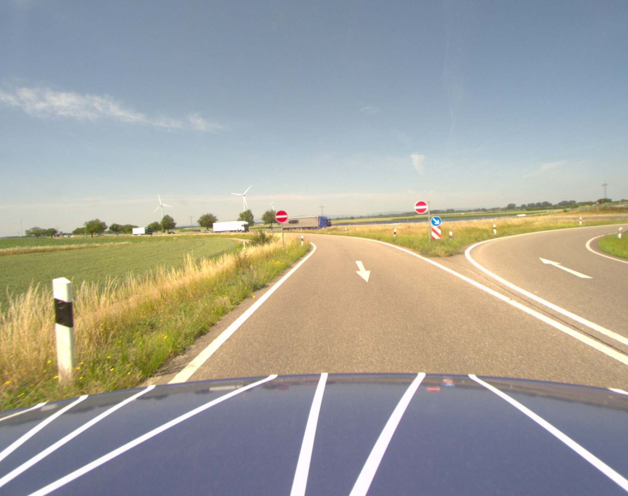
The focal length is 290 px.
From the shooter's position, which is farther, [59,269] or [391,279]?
[59,269]

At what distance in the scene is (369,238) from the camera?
31.5 meters

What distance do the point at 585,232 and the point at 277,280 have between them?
3465 cm

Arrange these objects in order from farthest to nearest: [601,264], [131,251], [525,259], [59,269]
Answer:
[131,251] → [59,269] → [525,259] → [601,264]

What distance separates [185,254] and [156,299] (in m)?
29.4

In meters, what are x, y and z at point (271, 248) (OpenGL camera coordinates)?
(-2.51, 0.01, -17.55)

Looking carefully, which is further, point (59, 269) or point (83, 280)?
point (59, 269)

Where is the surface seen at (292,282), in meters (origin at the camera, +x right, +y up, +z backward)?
(-0.65, -1.07, -9.26)

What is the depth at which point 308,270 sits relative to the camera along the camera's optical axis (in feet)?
38.5

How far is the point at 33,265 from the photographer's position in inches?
1135

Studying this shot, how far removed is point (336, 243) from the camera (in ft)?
96.9

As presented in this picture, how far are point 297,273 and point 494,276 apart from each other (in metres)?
6.58

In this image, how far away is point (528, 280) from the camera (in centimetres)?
803

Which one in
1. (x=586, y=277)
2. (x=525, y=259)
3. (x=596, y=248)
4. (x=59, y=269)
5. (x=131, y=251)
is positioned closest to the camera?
(x=586, y=277)

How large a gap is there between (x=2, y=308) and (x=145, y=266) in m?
11.6

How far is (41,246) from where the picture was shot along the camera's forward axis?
4758 centimetres

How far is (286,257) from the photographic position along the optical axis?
1643 cm

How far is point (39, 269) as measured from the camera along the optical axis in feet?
84.7

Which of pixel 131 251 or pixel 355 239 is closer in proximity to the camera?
pixel 355 239

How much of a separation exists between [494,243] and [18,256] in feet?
175

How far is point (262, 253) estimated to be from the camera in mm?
16000

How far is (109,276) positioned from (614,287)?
25.5 metres

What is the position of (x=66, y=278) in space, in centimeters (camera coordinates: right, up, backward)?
(-1734, -207, -2112)
